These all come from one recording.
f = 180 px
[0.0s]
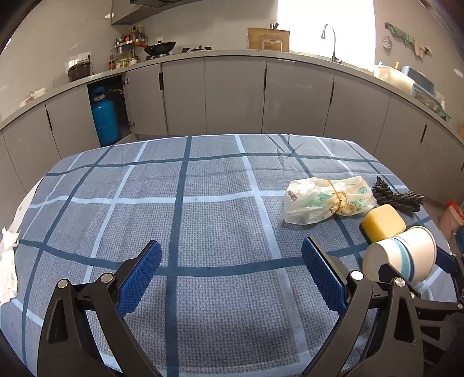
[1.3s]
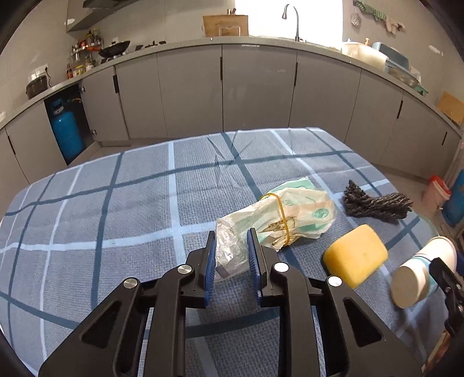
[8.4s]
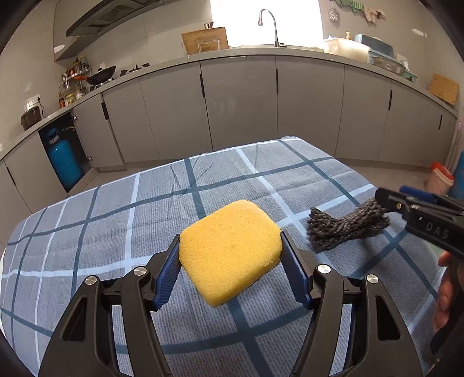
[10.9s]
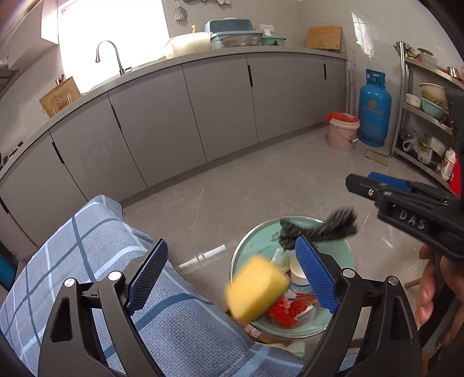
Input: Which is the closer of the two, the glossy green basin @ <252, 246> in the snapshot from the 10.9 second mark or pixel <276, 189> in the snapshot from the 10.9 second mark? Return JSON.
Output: {"answer": "glossy green basin @ <252, 246> in the snapshot from the 10.9 second mark"}
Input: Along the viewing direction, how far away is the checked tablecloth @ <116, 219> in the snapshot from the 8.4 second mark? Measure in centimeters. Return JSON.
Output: {"answer_cm": 23.3}
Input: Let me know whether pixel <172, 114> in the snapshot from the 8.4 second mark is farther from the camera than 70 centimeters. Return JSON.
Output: {"answer": true}
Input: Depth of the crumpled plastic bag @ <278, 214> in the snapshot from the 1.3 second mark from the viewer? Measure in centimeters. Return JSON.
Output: {"answer_cm": 15.1}
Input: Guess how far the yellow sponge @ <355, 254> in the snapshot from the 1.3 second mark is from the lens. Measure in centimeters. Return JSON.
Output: {"answer_cm": 12.8}
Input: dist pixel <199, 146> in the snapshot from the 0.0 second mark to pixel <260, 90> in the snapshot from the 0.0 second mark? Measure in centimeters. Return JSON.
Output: {"answer_cm": 90.1}
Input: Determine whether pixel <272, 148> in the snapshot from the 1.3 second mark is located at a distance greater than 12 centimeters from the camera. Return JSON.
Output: {"answer": true}
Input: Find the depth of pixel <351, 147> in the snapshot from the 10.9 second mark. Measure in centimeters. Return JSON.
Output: {"answer_cm": 111.8}
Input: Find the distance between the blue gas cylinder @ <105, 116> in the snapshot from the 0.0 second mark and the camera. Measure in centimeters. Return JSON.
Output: {"answer_cm": 123.7}
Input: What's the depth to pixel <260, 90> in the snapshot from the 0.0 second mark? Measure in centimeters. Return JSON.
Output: {"answer_cm": 101.6}
